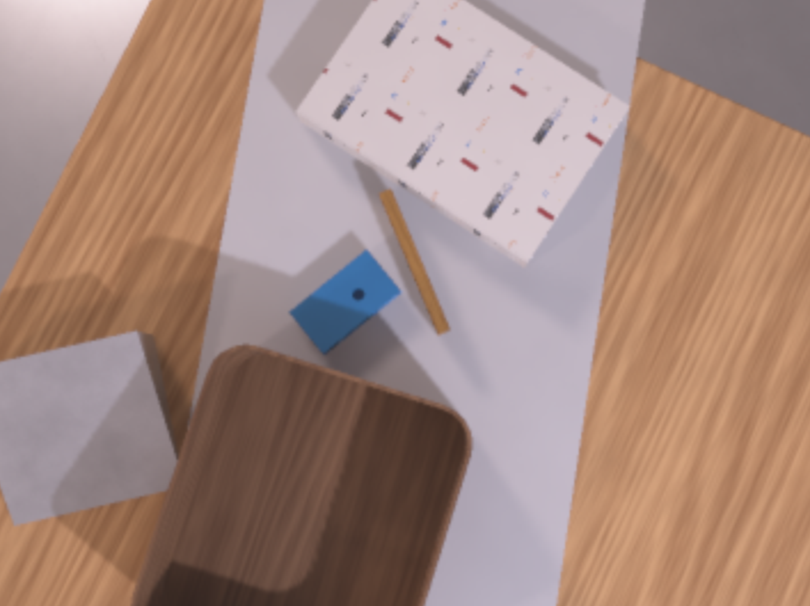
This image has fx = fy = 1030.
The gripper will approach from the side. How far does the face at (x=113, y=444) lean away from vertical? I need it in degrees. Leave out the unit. 70
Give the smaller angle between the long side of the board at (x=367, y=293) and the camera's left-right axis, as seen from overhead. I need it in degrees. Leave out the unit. 39
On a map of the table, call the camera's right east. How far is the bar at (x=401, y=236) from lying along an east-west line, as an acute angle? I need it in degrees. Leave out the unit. 67
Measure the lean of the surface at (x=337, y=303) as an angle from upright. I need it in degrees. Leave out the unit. 90
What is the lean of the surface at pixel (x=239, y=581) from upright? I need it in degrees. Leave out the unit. 90
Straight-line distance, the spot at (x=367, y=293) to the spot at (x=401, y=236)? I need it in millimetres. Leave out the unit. 49
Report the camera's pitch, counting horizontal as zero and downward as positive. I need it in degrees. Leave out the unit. 84
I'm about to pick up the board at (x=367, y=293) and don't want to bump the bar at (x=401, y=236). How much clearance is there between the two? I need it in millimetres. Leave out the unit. 12
